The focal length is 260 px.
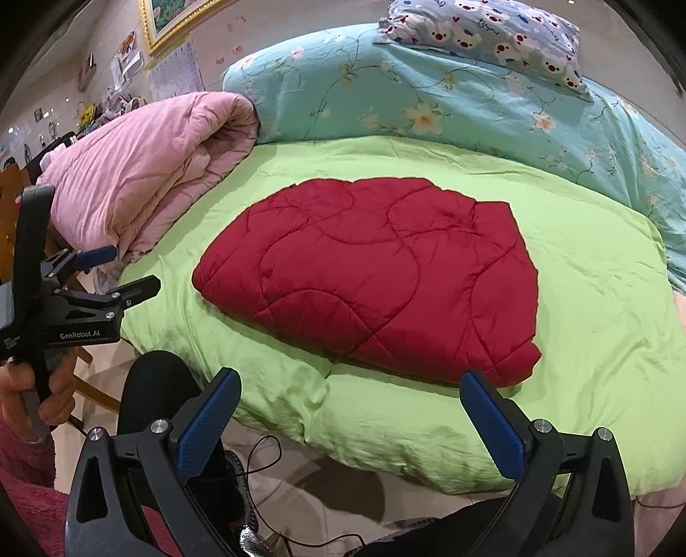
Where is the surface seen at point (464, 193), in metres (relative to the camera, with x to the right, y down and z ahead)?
(0.265, -0.225, 0.525)

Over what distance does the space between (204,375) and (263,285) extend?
0.632 ft

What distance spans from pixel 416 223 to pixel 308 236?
0.500 feet

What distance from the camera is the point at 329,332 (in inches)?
12.10

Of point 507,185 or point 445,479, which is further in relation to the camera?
point 507,185

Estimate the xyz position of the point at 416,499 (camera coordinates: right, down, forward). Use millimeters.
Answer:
(158, 478, 454)

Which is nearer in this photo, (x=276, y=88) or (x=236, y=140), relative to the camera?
(x=276, y=88)

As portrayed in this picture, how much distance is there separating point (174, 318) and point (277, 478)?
453 millimetres

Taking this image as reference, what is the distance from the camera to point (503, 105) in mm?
448

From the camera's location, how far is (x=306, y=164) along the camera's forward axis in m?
0.678

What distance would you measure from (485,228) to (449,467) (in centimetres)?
31.6

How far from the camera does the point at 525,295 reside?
0.844 ft

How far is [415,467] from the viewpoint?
24.5cm

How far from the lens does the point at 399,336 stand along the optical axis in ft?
0.895

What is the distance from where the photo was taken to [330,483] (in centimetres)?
50.4

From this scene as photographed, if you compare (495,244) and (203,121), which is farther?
(203,121)

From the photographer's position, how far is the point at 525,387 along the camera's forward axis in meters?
0.226

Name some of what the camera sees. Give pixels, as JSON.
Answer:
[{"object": "lime-green bed sheet", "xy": [591, 342]}]
